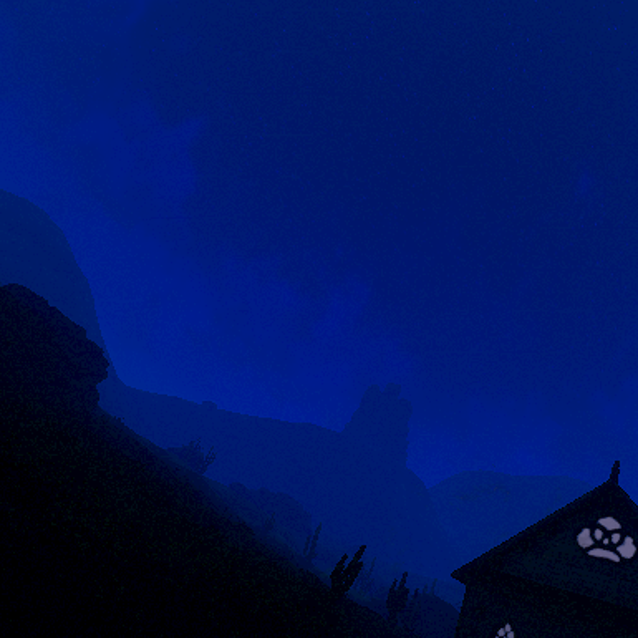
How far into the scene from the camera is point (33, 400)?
2797 cm

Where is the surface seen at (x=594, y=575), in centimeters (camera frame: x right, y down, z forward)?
(1072, 1005, 1885)

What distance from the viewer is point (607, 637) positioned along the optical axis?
17409 mm

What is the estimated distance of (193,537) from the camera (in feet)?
62.2

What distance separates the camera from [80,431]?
2766 centimetres

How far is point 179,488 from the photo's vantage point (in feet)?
115

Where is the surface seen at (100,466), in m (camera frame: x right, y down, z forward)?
(-8.84, 6.12, 21.42)

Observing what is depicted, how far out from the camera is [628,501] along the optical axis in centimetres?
1904

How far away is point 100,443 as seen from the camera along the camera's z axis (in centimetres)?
2792

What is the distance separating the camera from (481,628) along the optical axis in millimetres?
19898

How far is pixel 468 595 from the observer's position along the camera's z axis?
20945 mm

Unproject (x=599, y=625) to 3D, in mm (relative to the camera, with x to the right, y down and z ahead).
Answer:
(10425, 11448, 17755)

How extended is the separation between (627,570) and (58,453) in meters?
22.0
